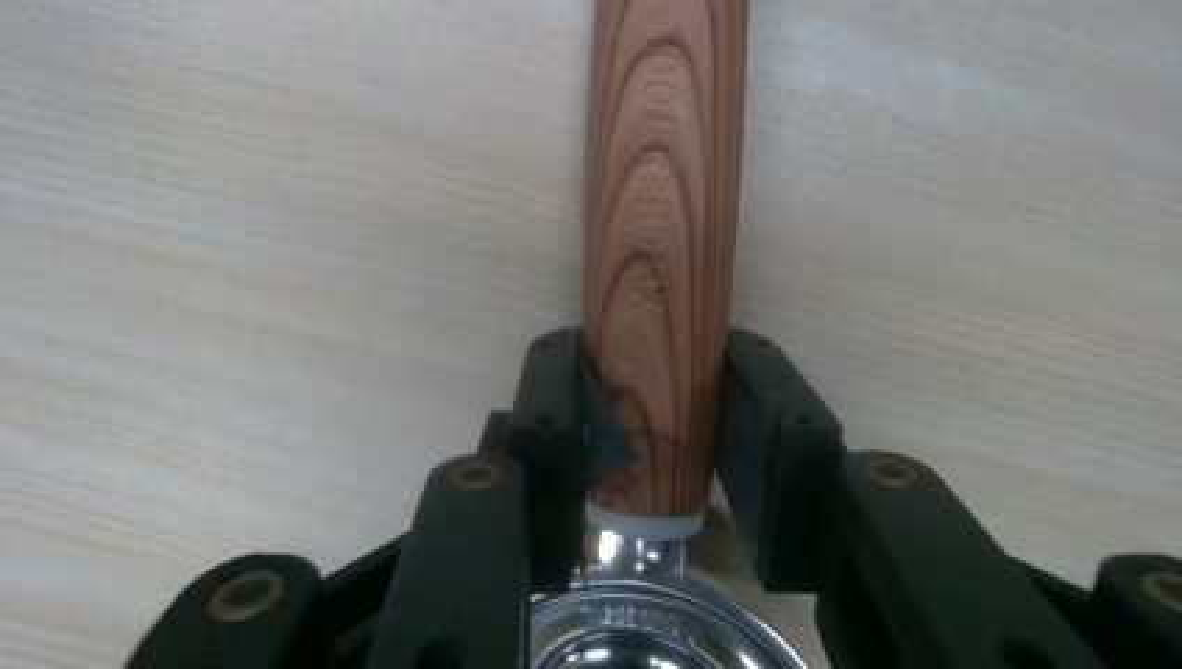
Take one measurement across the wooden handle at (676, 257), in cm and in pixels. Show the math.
Actual span ≈ 2.1 cm
Edge pixels: (587, 254), (732, 260)
Span in the image = √((732 − 587)² + (260 − 254)²) = 145 px
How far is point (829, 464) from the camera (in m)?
0.072
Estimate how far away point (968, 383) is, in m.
0.114
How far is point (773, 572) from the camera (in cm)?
7.7
